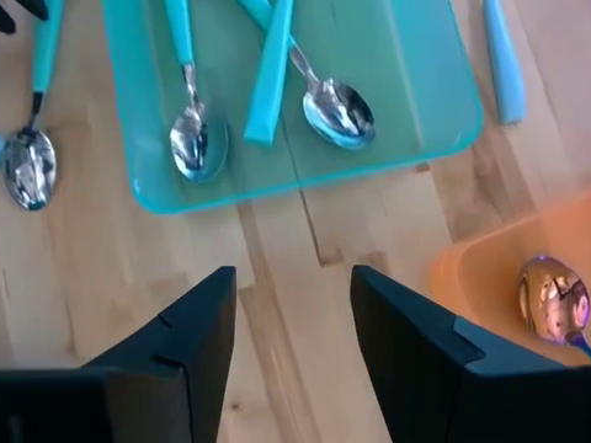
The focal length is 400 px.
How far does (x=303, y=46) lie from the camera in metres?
0.281

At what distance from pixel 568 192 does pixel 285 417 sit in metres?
0.238

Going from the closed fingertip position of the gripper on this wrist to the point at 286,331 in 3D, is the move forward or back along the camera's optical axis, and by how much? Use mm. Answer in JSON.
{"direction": "forward", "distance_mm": 157}

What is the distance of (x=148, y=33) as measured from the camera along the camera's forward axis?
0.923 feet

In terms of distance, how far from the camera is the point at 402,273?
271 millimetres

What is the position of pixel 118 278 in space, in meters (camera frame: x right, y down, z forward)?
(-0.122, 0.040, 0.269)

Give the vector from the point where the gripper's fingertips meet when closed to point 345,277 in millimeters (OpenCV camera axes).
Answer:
(30, 19, 160)

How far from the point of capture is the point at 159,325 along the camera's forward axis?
69mm

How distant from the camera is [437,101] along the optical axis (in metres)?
0.279

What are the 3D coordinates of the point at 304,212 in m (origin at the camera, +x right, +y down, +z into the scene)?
(0.006, -0.006, 0.273)

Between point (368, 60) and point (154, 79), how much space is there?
0.151m

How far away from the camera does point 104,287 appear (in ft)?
0.880

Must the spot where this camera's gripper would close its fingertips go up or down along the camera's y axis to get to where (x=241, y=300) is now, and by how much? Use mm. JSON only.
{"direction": "down", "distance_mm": 35}

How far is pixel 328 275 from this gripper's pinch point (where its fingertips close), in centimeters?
16.3

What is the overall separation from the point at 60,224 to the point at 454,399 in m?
0.282

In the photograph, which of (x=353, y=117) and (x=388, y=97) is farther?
(x=388, y=97)

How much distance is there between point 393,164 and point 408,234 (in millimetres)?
48

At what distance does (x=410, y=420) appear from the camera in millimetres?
77

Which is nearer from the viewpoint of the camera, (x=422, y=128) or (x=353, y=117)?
(x=353, y=117)

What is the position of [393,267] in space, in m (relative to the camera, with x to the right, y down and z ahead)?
(0.064, 0.030, 0.271)

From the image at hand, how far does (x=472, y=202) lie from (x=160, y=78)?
231mm

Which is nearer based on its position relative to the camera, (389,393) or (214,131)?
(389,393)

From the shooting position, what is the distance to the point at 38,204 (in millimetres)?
270

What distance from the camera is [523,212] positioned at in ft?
0.900

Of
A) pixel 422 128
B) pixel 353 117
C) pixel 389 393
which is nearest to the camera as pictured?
pixel 389 393

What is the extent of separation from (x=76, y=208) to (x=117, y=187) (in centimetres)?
3.3

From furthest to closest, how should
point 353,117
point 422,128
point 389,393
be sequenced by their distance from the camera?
point 422,128
point 353,117
point 389,393
